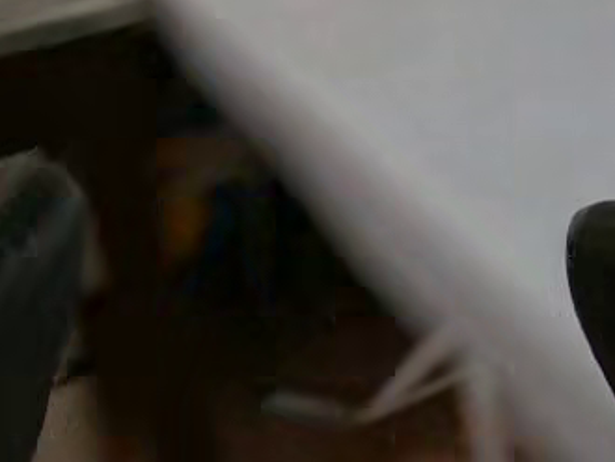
### How much distance separates the camera from point (198,461)?
769mm

### Quick one: depth of point (351,75)?
316mm

### Find the distance between point (245,23) and point (491,377).
234mm

### Point (491,377) is less than 130mm from camera, true? (Y/N)
N

### How far back from the lens is point (496,334)?
216mm

### Estimate depth: point (245,23).
380mm

### checking depth order, point (150,17) or point (32,356) nearer the camera?
Point (32,356)

